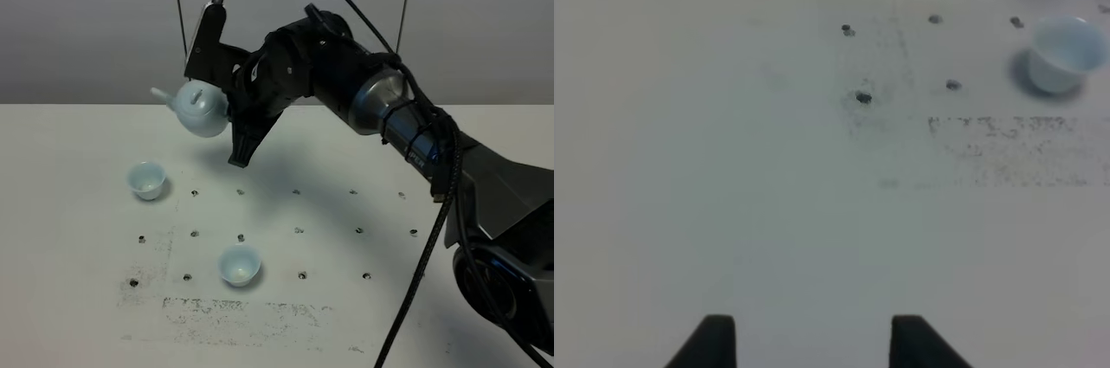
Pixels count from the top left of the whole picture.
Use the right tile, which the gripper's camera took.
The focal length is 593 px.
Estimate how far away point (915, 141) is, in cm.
37.1
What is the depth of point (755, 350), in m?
0.300
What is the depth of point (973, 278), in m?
0.325
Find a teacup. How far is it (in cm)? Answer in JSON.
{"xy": [1063, 51], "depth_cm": 39.9}
